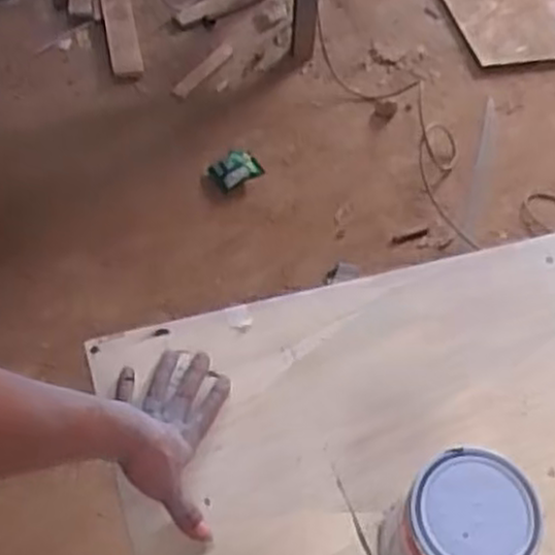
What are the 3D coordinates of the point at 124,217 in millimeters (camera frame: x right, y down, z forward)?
(-365, -144, 1918)

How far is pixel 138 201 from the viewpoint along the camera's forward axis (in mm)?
1931

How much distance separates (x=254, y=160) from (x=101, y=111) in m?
0.421

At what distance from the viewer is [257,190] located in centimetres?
193.0

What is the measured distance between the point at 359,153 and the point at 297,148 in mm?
183

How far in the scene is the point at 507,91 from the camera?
216.9 cm

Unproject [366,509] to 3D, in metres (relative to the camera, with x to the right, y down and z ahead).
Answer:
(0.082, 0.212, 0.745)

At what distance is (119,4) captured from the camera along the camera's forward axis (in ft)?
7.578

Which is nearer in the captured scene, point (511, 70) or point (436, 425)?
point (436, 425)

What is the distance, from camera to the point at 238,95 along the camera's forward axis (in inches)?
83.37

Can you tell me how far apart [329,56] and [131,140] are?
25.61 inches

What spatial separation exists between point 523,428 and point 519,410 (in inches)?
0.78

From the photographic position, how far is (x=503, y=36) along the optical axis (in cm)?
231.3

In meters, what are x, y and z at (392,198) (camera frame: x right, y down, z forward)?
(0.279, -0.191, 1.940)

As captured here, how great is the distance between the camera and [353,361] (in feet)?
2.738

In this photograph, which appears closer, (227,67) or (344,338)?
(344,338)

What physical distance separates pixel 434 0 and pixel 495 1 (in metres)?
0.185

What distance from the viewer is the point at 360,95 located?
2.137m

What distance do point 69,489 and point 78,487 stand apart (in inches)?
0.73

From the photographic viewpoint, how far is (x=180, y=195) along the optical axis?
6.380 feet

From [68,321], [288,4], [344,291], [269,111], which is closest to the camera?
[344,291]

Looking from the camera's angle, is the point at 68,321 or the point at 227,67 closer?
the point at 68,321

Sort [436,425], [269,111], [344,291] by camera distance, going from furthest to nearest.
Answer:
[269,111]
[344,291]
[436,425]
